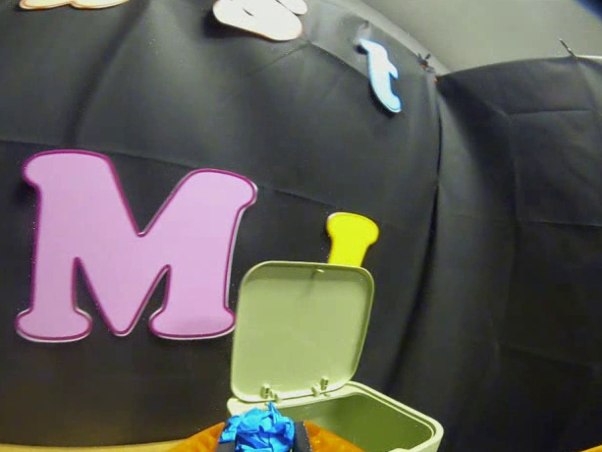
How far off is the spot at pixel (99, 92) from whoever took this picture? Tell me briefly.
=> Seen from the camera, the spot at pixel (99, 92) lies at a depth of 14.0 in.
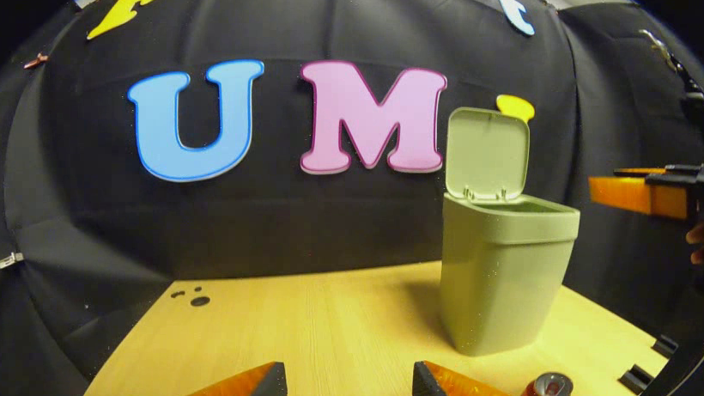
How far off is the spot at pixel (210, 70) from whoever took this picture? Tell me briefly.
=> Seen from the camera, the spot at pixel (210, 70) lies at a depth of 19.9 in.
